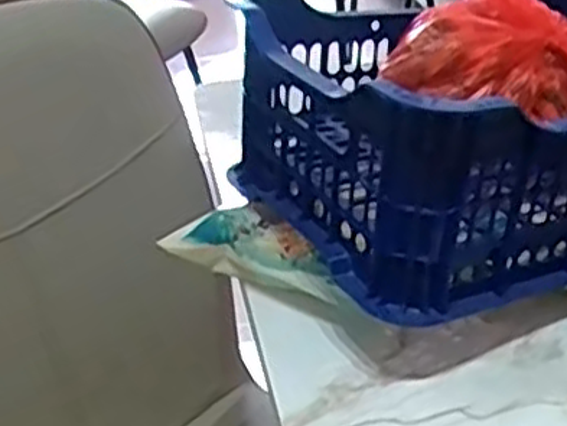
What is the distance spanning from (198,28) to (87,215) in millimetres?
1473

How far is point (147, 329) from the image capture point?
0.872 meters

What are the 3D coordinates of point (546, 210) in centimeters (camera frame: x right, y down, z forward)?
(16.6, -0.2, 53.7)

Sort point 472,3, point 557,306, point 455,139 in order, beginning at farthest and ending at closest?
point 472,3, point 557,306, point 455,139

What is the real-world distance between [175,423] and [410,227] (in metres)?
0.496

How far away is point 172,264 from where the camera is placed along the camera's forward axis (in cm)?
86.8

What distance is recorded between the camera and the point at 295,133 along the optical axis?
0.600 metres

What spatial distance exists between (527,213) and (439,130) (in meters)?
0.102

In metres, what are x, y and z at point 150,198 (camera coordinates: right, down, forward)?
(-0.122, -0.013, 0.817)

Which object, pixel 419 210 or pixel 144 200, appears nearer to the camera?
pixel 419 210

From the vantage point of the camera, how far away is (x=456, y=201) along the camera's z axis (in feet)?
1.594

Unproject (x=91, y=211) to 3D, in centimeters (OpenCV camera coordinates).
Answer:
(-16.7, -0.1, 77.7)

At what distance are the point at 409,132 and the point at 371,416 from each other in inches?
6.83

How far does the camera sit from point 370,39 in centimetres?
70.3

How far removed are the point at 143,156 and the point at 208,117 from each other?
0.136 meters

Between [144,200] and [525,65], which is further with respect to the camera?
[144,200]

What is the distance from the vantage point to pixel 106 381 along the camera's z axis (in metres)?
0.852

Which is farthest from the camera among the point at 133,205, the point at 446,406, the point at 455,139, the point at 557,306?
the point at 133,205

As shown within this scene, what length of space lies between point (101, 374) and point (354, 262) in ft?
1.287

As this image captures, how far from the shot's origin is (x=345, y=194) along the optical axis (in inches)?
21.22

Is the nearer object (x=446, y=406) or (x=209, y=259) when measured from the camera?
(x=446, y=406)

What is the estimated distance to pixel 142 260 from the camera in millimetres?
840

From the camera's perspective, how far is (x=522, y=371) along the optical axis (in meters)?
0.538
